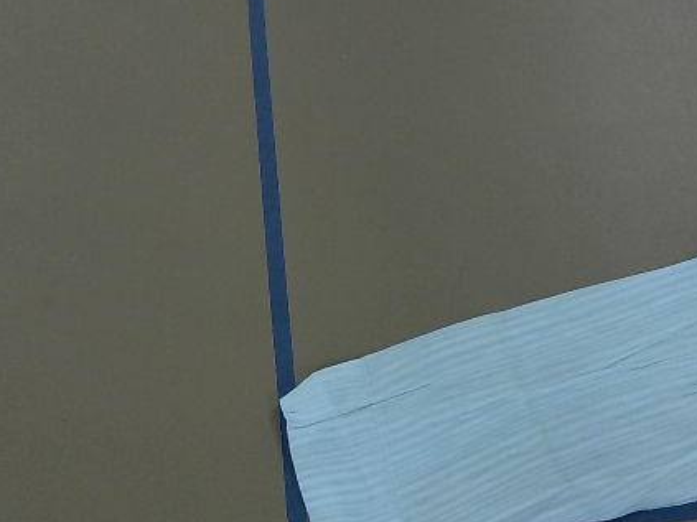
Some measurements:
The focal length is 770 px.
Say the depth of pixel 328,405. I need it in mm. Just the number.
409

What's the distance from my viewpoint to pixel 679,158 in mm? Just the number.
472

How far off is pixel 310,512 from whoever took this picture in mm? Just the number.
394

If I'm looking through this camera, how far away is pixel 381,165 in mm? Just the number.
463

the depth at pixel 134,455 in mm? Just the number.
402

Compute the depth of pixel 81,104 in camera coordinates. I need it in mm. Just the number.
468

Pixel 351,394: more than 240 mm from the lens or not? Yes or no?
yes

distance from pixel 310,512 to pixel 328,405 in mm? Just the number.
56

